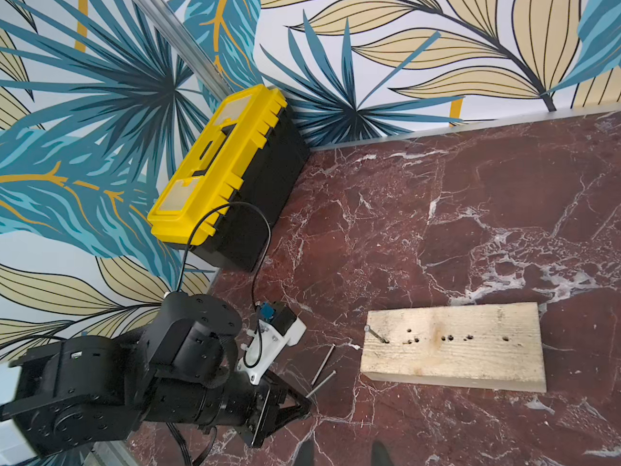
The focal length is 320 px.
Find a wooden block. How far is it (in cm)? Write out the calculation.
Pixel: (477, 346)
Edge pixels: (365, 336), (541, 347)
Size in the image = √((541 - 365)² + (347 - 336)²) = 176 px
Actual size ≈ 20.0 cm
Depth = focal length · actual size / size in the image = 320 · 20.0 / 176 = 36.4 cm
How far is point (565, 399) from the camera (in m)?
0.328
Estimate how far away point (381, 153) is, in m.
0.658
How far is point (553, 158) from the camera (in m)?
0.460
